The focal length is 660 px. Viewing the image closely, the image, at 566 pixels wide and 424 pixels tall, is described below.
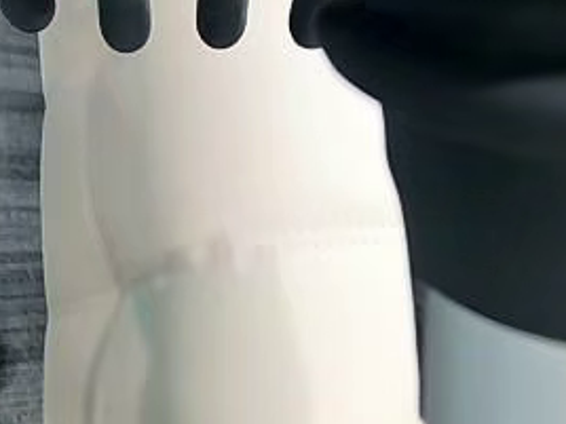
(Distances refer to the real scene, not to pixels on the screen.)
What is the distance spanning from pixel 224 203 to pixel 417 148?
0.922 feet

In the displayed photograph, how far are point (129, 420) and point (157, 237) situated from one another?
10.6 centimetres

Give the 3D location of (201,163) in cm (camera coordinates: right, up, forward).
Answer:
(-4.4, 2.6, 35.2)

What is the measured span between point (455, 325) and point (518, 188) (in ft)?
0.056

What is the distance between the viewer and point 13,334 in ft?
1.955

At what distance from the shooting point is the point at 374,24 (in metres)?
0.064

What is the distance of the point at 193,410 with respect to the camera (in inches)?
13.07

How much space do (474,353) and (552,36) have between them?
0.103 ft

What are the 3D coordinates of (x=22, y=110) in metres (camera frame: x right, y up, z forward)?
(-0.268, 0.105, 0.645)

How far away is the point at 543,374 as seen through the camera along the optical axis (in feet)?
0.220

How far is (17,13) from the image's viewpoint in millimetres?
169

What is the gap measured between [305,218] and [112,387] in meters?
0.161

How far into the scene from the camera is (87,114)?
1.485 feet

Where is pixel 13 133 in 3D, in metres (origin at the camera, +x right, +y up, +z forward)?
(-0.273, 0.079, 0.634)

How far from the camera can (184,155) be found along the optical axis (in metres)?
0.357

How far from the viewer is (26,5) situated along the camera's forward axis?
166 mm

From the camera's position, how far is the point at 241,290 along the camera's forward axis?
1.090ft

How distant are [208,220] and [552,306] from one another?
287 mm
